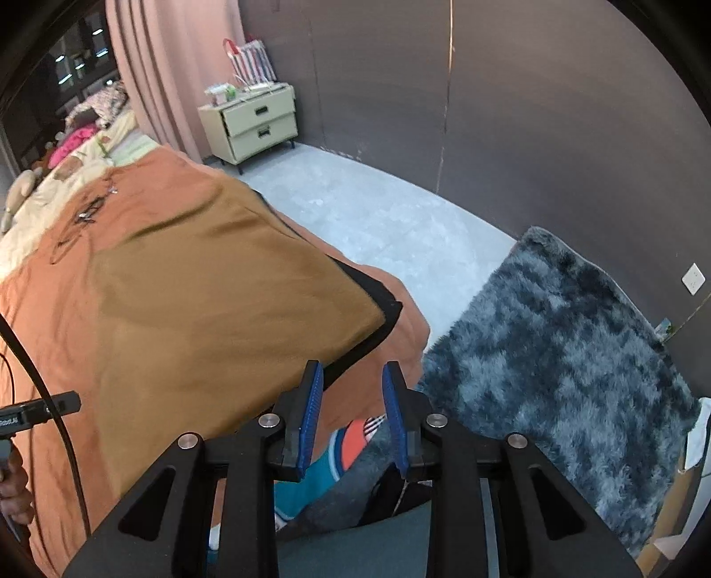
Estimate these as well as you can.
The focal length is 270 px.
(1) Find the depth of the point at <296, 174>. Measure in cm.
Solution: 135.9 cm
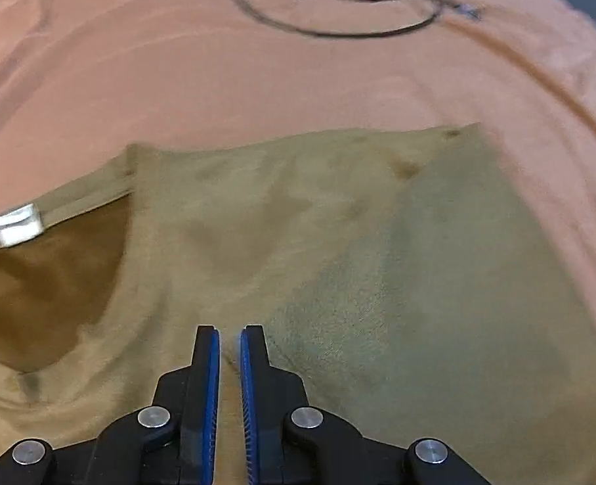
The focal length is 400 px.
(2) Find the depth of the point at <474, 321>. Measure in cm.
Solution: 17.6 cm
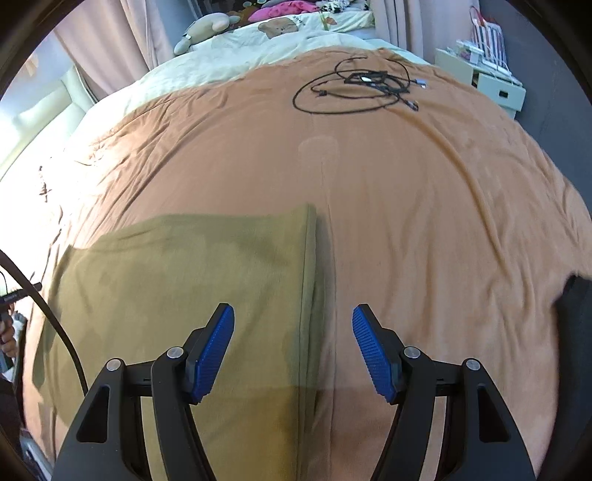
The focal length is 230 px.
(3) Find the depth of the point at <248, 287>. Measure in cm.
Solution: 20.1 cm
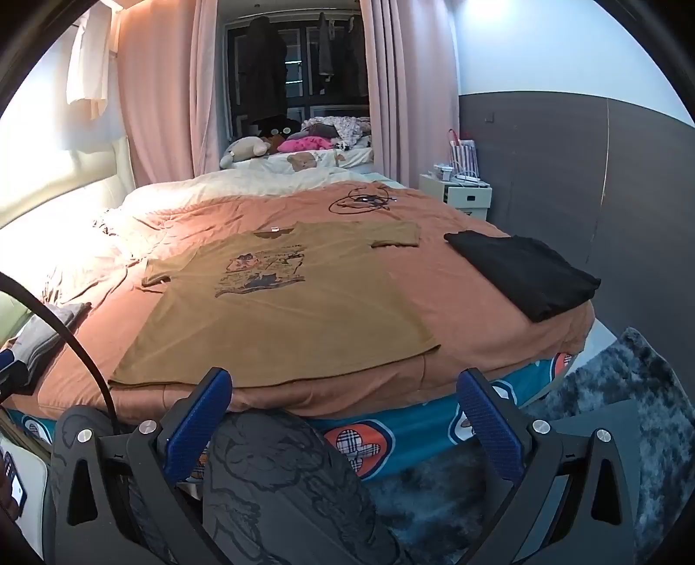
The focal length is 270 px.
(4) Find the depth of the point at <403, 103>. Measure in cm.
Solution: 153.5 cm
